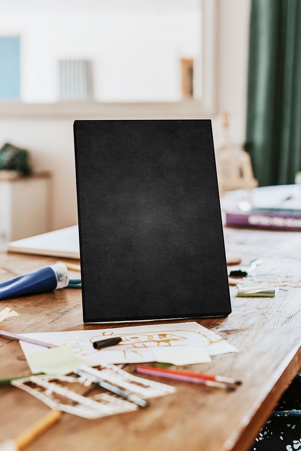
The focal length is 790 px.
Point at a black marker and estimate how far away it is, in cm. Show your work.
Position in the image: (106, 342)
Edge pixels: (93, 346), (122, 339)
Span in pixels = √((122 − 93)² + (346 − 339)²) = 30 px
Physical span ≈ 3.9 cm
Distance = focal length × physical span / span in pixels = 790 × 3.9 / 30 = 102.7 cm
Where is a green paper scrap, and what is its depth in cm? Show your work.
Position in the image: (55, 361)
Edge pixels: (27, 361), (88, 361)
Span in pixels = 88 − 27 = 61 px
Physical span ≈ 7.7 cm
Distance = focal length × physical span / span in pixels = 790 × 7.7 / 61 = 99.7 cm
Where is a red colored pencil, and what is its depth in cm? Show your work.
Position in the image: (190, 375)
Edge pixels: (136, 368), (241, 382)
Span in pixels = √((241 − 136)² + (382 − 368)²) = 106 px
Physical span ≈ 12.7 cm
Distance = focal length × physical span / span in pixels = 790 × 12.7 / 106 = 94.7 cm
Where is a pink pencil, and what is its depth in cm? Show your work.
Position in the image: (183, 378)
Edge pixels: (134, 368), (234, 388)
Span in pixels = √((234 − 134)² + (388 − 368)²) = 102 px
Physical span ≈ 12.3 cm
Distance = focal length × physical span / span in pixels = 790 × 12.3 / 102 = 95.3 cm
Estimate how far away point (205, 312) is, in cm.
118.4
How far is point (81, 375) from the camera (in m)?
0.96
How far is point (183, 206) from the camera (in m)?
1.22
